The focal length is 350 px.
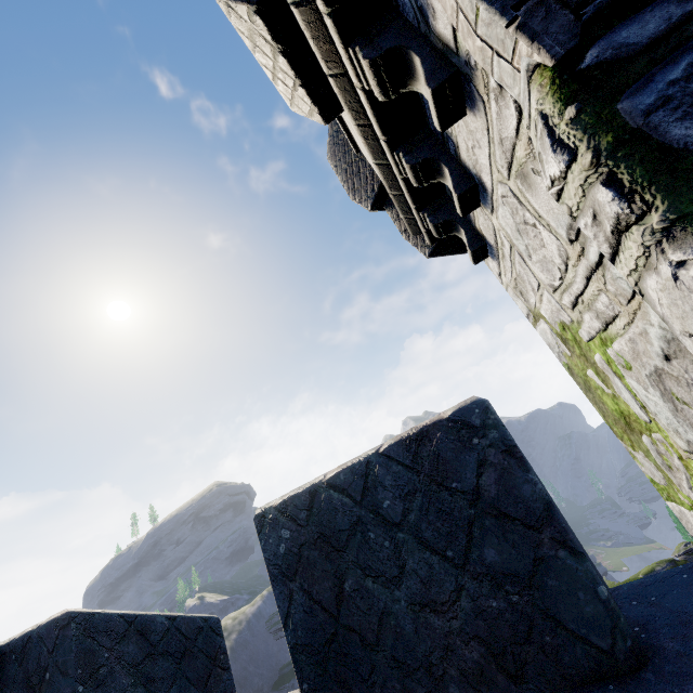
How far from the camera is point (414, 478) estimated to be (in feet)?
4.99

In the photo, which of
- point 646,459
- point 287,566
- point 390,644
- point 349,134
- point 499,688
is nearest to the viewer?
point 499,688

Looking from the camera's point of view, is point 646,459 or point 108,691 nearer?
point 108,691

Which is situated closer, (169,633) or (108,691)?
(108,691)

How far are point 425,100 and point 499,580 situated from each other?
3.25 m

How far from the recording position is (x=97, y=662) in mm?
2291

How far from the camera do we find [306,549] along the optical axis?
1.66m

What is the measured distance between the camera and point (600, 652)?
3.76 ft

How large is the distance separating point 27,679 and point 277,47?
5.36 m

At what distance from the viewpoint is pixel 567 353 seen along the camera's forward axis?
3.27m

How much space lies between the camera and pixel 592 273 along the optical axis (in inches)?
74.5

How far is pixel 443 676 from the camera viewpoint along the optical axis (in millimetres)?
1315

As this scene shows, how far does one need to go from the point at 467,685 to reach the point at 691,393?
165 centimetres

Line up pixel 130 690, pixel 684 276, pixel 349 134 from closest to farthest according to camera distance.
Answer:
pixel 684 276
pixel 130 690
pixel 349 134

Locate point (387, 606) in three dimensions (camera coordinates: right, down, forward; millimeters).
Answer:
(170, 1092, 1453)

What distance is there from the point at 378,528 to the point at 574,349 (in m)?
2.47

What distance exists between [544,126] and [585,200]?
303 millimetres

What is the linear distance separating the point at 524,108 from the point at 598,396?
276 centimetres

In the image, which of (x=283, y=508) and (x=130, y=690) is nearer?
(x=283, y=508)

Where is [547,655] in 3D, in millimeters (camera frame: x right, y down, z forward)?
(696, 1072, 1201)

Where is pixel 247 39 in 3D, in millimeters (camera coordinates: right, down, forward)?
(-1026, -3179, 3588)

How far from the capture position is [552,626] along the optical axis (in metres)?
1.21

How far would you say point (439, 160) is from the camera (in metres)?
3.02
